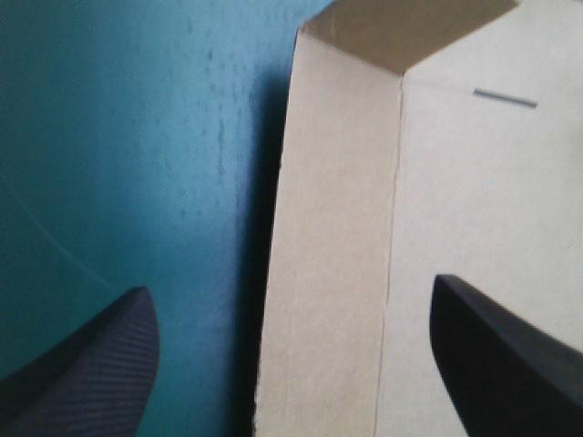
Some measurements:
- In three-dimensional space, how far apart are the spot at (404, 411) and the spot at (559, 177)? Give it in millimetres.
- My estimate is 214 mm.
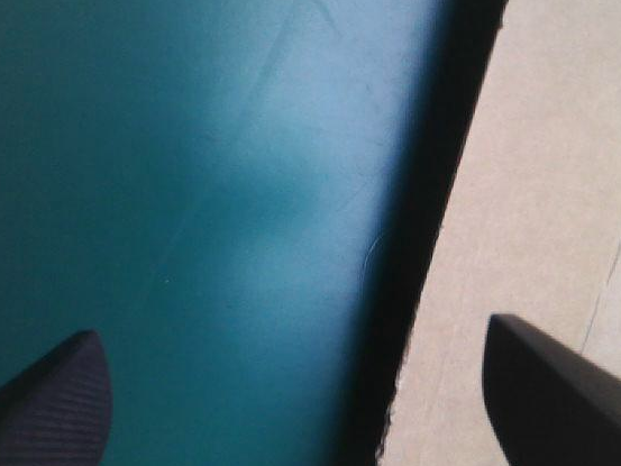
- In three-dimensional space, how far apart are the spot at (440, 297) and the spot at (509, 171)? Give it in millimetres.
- My estimate is 53 mm.
